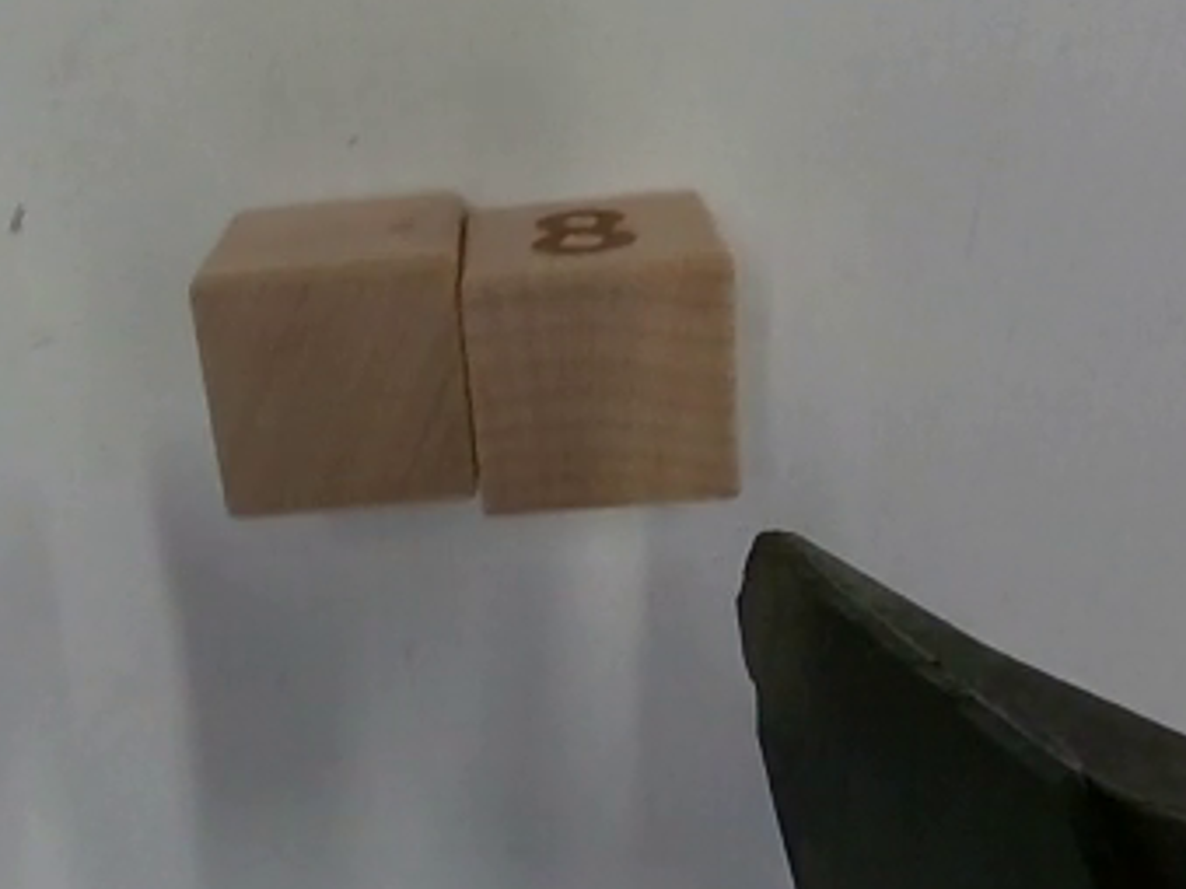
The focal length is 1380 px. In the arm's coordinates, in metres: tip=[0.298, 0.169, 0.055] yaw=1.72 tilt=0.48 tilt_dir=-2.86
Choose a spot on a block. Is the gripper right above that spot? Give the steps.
Block: at (330, 327)
Going straight down, the gripper lands at: (354, 508)
Error right in the image ≈ -0.003 m
Error up in the image ≈ 0.022 m
Image right, in the arm's axes = (cos(yaw), sin(yaw)) = (cos(1.72), sin(1.72)) = (-0.149, 0.989)
Image up, in the arm's axes = (-sin(yaw), cos(yaw)) = (-0.989, -0.149)
Move = error right × image right + error up × image up = -0.003 × (-0.149, 0.989) + 0.022 × (-0.989, -0.149) = (-0.021, -0.006) m
Target = tip + move = (0.298, 0.169) + (-0.021, -0.006) = (0.277, 0.163) m
Length of the move = √((-0.021)² + (-0.006)²) = 0.022 m
Lined up (within 0.02 m)? 0.022 ≥ 0.02, so no
